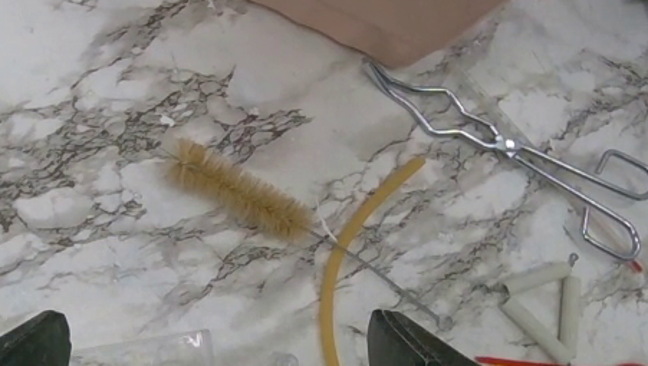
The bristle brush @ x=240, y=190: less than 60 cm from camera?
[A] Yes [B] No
[A] Yes
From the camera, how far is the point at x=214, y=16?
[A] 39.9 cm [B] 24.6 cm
[A] 39.9 cm
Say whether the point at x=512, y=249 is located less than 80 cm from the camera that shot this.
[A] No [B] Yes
[B] Yes
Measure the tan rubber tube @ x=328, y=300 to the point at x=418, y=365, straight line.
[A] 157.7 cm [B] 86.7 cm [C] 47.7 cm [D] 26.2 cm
[D] 26.2 cm
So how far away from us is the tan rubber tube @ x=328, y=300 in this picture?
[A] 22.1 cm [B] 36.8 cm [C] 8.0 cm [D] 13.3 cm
[B] 36.8 cm
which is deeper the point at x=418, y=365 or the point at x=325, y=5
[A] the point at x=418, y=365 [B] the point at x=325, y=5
[B] the point at x=325, y=5
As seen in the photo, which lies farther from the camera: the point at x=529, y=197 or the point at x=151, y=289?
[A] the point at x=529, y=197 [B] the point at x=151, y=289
[A] the point at x=529, y=197
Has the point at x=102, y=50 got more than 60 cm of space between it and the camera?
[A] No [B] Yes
[A] No
